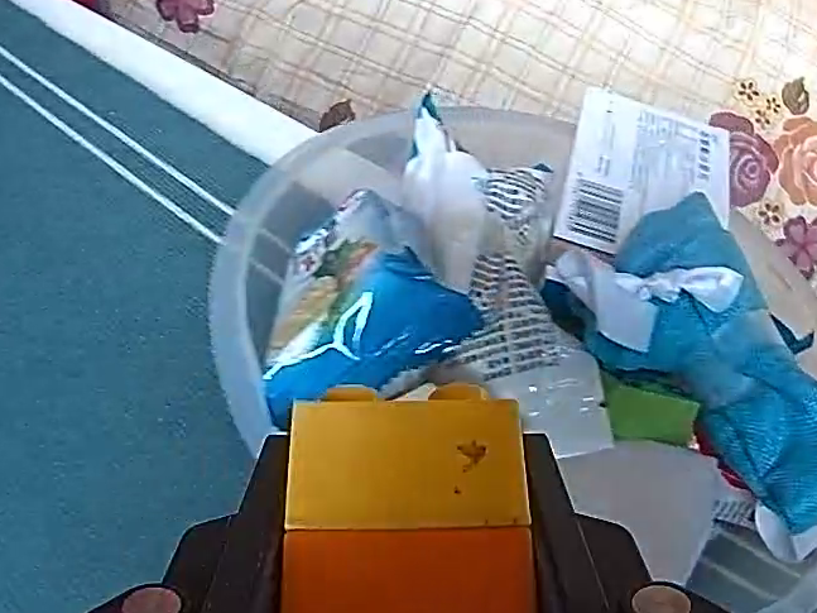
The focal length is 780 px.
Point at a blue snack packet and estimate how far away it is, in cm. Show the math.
Location: (361, 316)
Opposite edges: (264, 389), (419, 259)
Apparent size = sqrt((419 - 264)^2 + (389 - 259)^2) = 202 px
Real size ≈ 4.8 cm
Distance from the camera = focal length * real size / apparent size = 780 * 4.8 / 202 = 18.5 cm
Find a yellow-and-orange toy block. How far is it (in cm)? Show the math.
Location: (404, 522)
Opposite edges: (282, 549), (531, 543)
Apparent size = sqrt((531 - 282)^2 + (549 - 543)^2) = 249 px
Real size ≈ 3.2 cm
Distance from the camera = focal length * real size / apparent size = 780 * 3.2 / 249 = 10.0 cm
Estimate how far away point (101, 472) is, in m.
0.199
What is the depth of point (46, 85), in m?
0.317
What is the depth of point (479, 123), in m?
0.311
